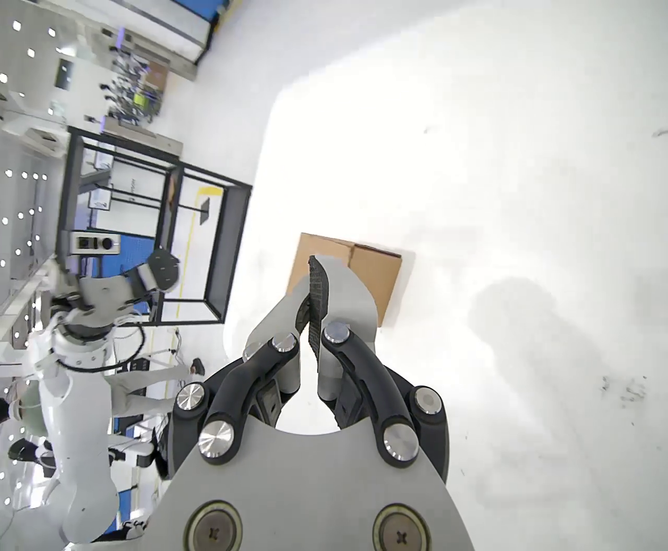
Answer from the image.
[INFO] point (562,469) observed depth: 15.2cm
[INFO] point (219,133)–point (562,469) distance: 351.2cm
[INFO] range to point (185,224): 351.1cm
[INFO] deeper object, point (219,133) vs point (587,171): point (219,133)
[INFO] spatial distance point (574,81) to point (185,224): 398.1cm
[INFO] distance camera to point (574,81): 16.4cm
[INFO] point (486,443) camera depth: 19.2cm
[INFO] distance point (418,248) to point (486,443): 17.8cm
